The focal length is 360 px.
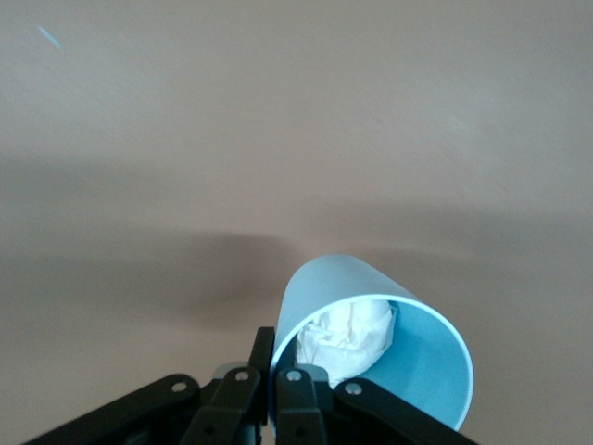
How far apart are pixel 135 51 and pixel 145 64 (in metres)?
0.01

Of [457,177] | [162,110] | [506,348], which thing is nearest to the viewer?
[162,110]

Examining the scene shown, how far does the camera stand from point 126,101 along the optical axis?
25.3cm

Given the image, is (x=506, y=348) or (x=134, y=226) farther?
(x=506, y=348)

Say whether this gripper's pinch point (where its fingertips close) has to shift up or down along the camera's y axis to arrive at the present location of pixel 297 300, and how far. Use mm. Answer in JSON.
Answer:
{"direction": "up", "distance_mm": 31}

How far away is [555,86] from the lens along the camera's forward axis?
272 mm

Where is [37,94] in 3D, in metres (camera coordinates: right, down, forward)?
(-0.183, -0.092, 0.248)

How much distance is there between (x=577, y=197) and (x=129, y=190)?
0.36 m

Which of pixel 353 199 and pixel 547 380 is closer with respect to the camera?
pixel 353 199

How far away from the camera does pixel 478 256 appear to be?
295mm

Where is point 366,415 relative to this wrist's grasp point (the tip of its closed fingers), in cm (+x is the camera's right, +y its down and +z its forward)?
(2.9, -0.9, -6.5)

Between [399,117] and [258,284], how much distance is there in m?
0.17

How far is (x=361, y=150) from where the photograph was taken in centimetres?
27.2

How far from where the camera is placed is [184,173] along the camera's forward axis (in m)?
0.27

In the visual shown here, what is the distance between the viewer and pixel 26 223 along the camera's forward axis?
0.871 feet

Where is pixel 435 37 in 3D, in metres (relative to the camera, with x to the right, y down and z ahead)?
(0.099, -0.137, 0.259)

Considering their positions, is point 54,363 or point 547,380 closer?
point 54,363

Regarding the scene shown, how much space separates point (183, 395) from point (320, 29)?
0.24m

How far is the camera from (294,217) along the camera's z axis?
278 millimetres

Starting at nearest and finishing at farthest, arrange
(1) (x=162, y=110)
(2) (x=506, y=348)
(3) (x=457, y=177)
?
(1) (x=162, y=110) → (3) (x=457, y=177) → (2) (x=506, y=348)

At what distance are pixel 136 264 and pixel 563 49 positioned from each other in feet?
1.19

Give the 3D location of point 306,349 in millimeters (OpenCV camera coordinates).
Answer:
(3, 60, 176)

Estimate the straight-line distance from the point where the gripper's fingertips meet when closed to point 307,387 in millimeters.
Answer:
53

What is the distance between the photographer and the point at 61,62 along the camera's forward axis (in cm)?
24.5

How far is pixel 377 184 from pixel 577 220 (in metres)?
0.17

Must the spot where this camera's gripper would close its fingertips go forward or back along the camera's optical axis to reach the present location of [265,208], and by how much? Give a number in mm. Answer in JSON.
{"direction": "forward", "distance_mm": 111}

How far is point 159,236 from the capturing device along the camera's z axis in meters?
0.27
